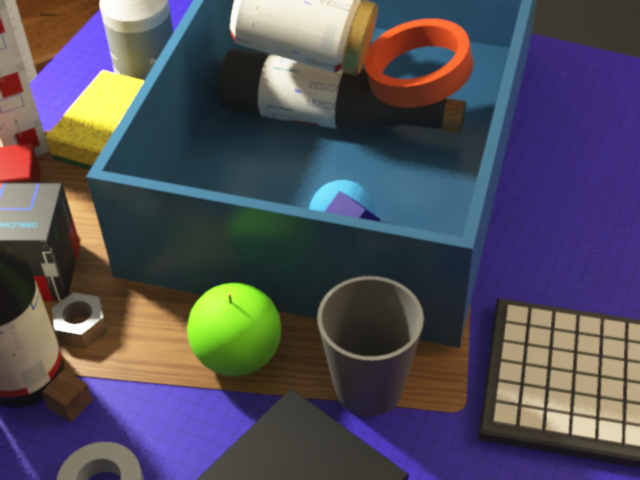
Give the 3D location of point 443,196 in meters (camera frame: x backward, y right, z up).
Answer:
(-0.932, 0.112, 0.039)

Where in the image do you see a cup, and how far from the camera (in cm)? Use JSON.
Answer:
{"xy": [370, 331], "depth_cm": 79.2}

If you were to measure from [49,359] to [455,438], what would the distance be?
0.31 m

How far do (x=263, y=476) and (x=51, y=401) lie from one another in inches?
7.11

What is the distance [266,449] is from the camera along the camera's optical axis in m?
0.73

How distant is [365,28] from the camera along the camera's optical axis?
876 millimetres

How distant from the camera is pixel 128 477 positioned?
28.86 inches

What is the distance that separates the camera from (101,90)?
1.00 meters

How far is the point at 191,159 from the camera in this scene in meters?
0.97

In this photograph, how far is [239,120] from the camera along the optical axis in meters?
1.01

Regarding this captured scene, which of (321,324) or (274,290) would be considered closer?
(321,324)

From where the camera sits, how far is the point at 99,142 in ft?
3.12

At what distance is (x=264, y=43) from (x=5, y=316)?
1.097ft

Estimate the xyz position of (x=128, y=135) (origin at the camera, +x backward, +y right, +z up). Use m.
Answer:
(-0.835, -0.155, 0.085)

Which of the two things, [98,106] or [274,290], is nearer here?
[274,290]

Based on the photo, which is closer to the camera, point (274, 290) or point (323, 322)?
point (323, 322)

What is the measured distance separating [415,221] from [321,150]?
0.412ft

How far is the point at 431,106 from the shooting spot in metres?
0.95
